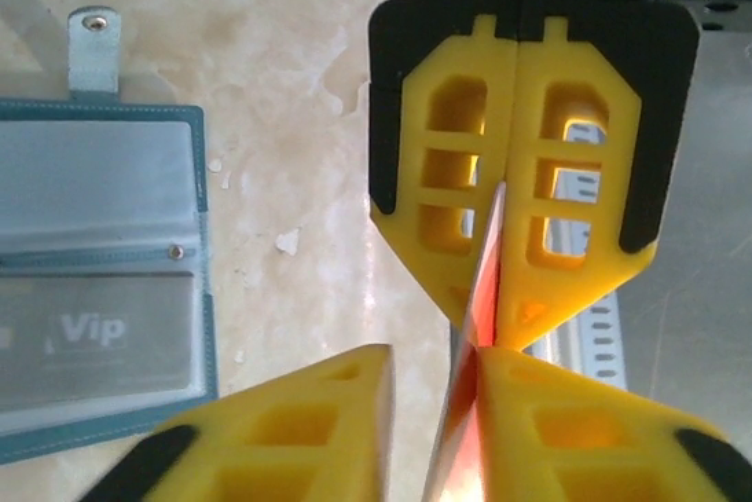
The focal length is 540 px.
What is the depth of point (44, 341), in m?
0.23
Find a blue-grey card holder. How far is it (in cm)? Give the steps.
Pixel: (107, 301)
Endpoints: (108, 66), (108, 439)
Span in pixels = 439 - 66 = 373 px
Real span ≈ 17.5 cm
Depth = focal length × real span / span in pixels = 540 × 17.5 / 373 = 25.3 cm
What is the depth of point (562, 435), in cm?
7.2
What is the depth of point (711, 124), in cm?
52.2
